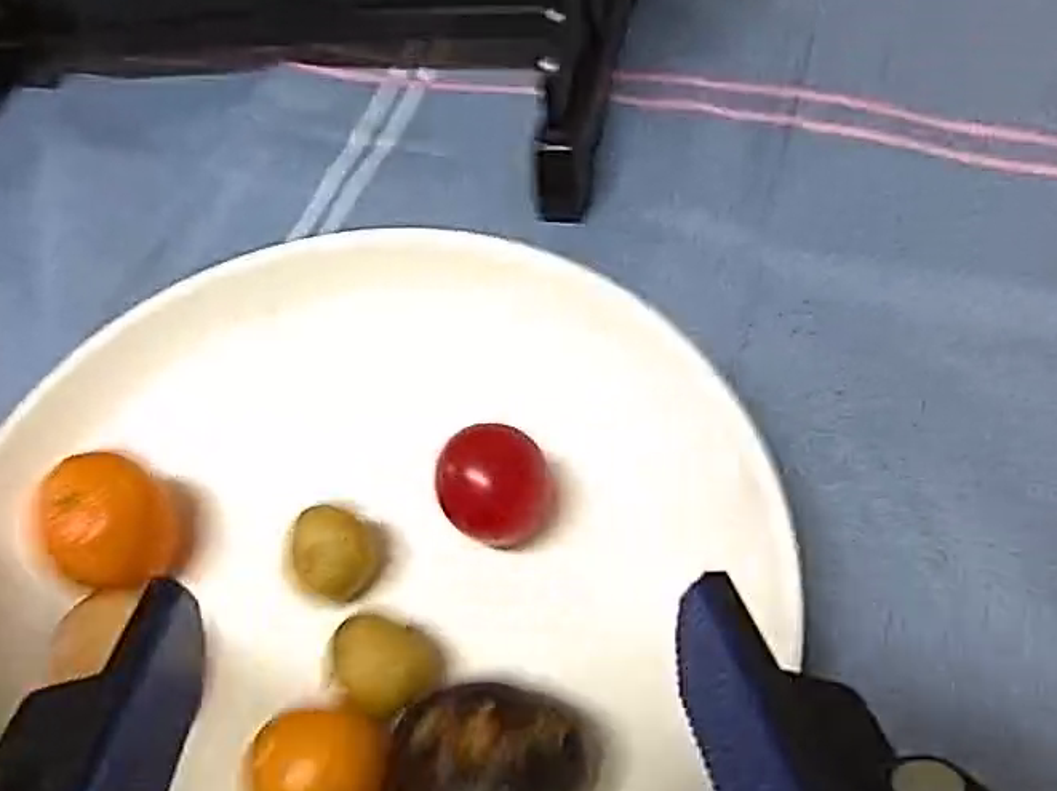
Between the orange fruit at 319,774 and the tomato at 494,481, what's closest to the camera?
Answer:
It's the orange fruit.
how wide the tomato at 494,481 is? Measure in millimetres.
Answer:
Something like 35 millimeters.
